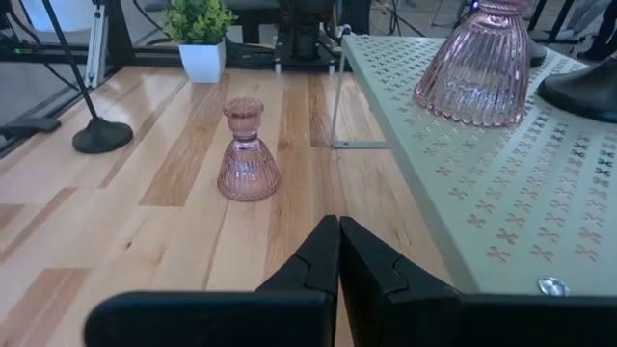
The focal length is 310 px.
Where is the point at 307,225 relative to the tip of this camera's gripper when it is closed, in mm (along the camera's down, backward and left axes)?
(28, -191, 12)

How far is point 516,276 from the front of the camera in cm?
10.0

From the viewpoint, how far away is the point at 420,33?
4.084m

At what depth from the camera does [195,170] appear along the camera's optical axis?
35.9 centimetres

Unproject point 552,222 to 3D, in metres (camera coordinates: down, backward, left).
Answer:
(0.018, -0.120, -0.094)

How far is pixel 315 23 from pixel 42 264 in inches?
21.49

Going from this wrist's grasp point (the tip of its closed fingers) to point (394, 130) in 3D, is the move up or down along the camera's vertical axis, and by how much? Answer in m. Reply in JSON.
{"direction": "up", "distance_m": 0.044}

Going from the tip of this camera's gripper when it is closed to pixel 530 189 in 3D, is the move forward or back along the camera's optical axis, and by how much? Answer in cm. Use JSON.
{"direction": "forward", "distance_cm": 2.7}

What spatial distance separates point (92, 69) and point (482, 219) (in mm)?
636

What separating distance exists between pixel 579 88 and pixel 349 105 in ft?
1.082

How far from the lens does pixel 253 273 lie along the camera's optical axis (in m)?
0.254

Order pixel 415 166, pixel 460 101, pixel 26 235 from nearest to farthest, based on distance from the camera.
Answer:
pixel 415 166 → pixel 460 101 → pixel 26 235

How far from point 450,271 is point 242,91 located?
0.492 meters

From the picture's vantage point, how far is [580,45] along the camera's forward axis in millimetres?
3898

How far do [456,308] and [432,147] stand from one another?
5.31 inches

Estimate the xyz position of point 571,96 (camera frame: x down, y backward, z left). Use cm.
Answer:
(-5.1, -20.2, -17.0)

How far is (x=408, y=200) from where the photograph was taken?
33.4 cm

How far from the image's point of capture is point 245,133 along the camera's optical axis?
11.81 inches

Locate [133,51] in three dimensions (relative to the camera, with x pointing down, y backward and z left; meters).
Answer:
(-0.244, -0.614, 0.344)

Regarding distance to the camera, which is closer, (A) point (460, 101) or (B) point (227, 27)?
(A) point (460, 101)

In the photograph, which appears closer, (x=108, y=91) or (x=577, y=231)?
(x=577, y=231)

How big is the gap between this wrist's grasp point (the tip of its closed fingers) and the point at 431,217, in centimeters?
4.4

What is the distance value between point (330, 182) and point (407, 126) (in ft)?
0.592

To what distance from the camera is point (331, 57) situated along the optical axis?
2.061 feet

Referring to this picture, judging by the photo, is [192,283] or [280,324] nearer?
[280,324]

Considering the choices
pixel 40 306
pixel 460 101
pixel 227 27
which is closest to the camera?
pixel 460 101

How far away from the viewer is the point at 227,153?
0.323 m
